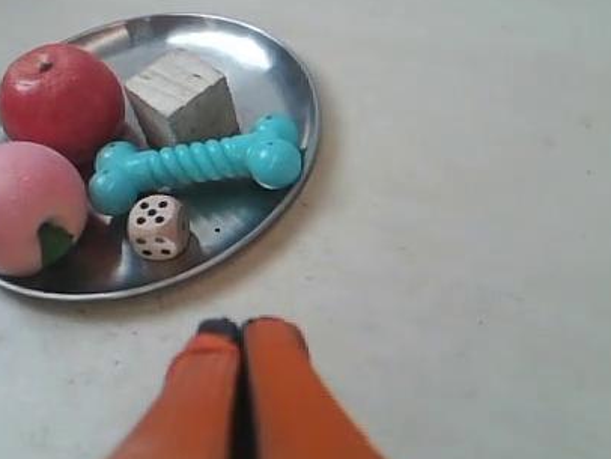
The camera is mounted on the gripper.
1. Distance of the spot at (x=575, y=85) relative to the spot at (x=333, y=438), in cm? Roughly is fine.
~45 cm
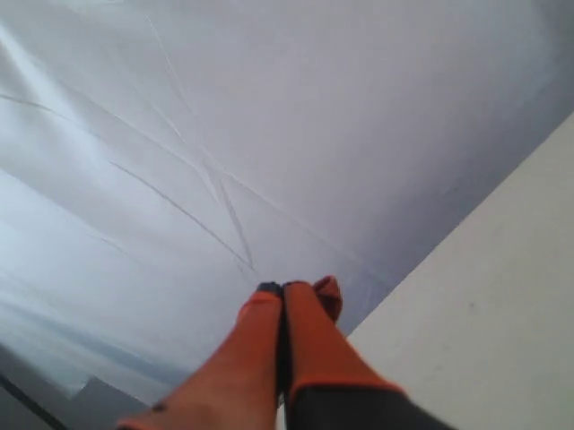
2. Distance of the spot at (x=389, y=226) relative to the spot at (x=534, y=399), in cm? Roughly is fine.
~46 cm
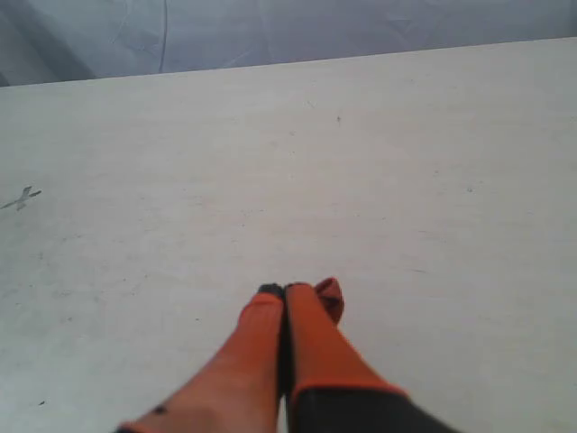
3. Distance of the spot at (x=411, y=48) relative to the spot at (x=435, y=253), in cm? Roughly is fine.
~51 cm
